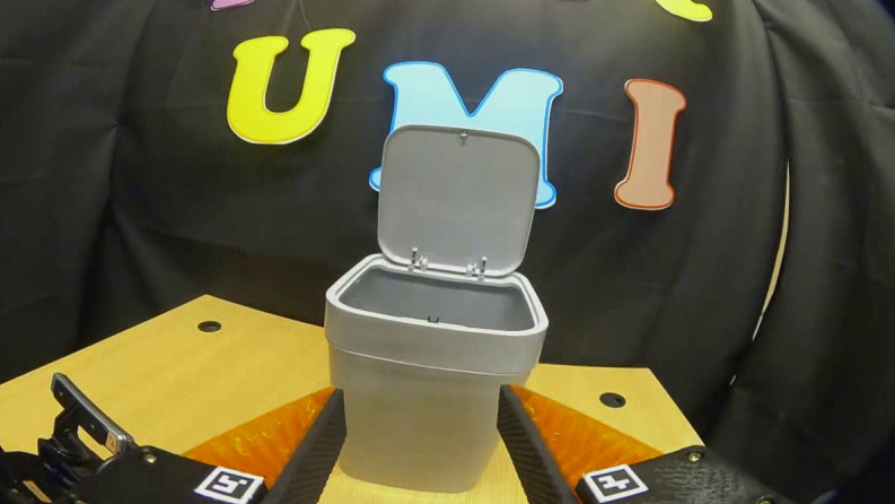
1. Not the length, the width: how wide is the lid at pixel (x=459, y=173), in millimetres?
184
